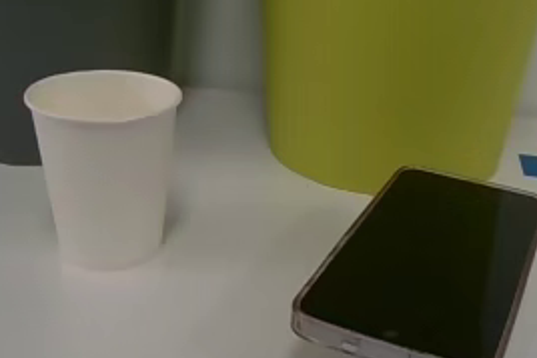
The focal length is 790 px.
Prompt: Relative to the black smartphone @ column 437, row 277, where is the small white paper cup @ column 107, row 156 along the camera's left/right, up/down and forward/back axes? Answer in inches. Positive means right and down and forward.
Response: (-5.6, -2.0, 1.0)

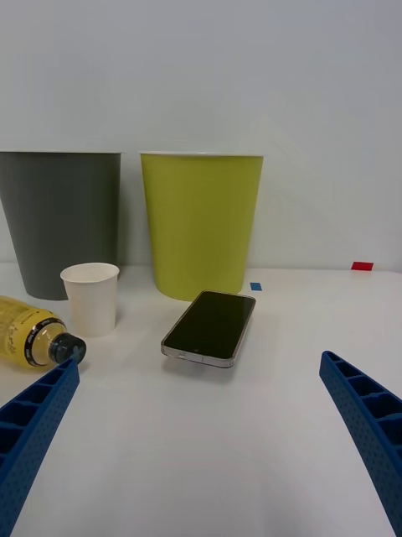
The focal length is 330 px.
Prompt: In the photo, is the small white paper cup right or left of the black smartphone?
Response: left

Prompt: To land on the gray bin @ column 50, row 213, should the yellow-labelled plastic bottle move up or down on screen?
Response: up

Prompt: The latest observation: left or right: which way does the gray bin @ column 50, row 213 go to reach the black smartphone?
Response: right

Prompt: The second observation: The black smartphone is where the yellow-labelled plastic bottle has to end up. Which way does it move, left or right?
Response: right

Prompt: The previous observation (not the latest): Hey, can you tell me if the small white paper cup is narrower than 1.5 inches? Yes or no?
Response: No

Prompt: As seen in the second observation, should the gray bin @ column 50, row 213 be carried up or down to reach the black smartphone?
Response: down

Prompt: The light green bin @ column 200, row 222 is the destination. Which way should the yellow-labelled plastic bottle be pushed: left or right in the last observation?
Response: right

